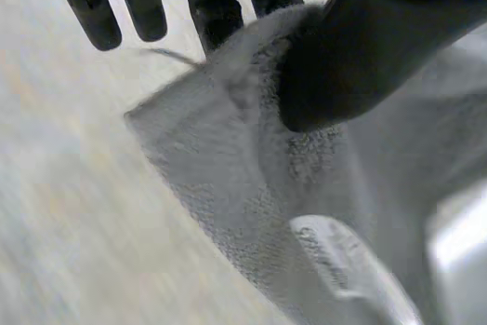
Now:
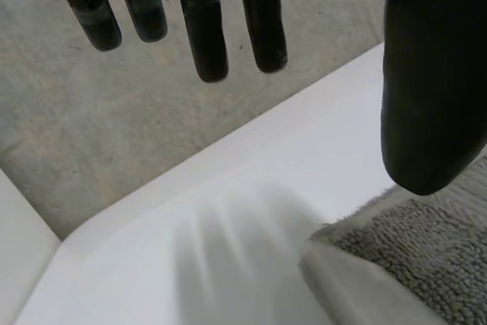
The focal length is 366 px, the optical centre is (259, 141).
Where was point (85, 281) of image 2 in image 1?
out of view
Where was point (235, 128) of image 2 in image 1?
out of view
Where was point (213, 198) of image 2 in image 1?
out of view
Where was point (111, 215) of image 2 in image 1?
out of view
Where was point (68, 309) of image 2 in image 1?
out of view
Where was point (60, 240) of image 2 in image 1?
out of view
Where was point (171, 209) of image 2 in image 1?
out of view
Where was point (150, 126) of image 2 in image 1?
out of view
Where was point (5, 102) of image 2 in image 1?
out of view
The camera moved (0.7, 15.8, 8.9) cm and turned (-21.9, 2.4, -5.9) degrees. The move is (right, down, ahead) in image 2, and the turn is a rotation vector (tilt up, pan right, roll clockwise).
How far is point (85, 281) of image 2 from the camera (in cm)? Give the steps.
In image 1: out of view, so can't triangulate
Depth: about 31.8 cm
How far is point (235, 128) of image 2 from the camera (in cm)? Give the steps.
In image 1: out of view, so can't triangulate
Depth: about 55.0 cm
